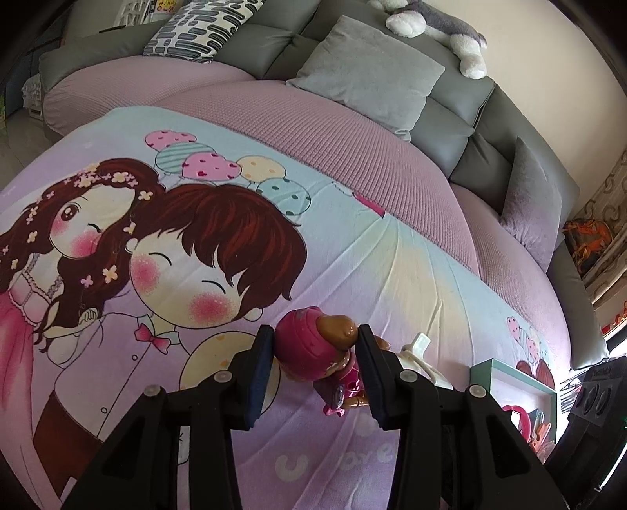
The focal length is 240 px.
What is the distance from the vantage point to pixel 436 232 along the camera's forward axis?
0.369m

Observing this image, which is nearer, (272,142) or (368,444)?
(368,444)

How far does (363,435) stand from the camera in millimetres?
141

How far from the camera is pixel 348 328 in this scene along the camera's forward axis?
10.9 cm

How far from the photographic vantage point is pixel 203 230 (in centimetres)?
17.6

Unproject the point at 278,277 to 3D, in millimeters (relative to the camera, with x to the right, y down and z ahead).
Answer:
(-26, 5, 183)

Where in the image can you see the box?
[510,376]

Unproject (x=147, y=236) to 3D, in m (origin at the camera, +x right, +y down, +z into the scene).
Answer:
(-0.127, -0.026, 0.153)

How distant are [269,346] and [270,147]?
0.300 m

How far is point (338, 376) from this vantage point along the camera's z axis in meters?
0.114

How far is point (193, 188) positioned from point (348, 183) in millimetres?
223

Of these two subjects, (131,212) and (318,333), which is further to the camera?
(131,212)

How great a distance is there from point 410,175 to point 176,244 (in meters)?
0.455

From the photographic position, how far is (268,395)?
137 mm

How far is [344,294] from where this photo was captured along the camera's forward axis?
0.653ft

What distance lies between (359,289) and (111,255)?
0.207 metres

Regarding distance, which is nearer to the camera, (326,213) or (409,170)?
(326,213)

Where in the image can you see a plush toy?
[434,32]

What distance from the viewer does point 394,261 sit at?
0.818 feet

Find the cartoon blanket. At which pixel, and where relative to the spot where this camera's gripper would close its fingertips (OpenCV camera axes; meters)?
(220, 250), offset (-0.070, -0.050, 0.044)

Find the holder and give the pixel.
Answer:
(419, 352)
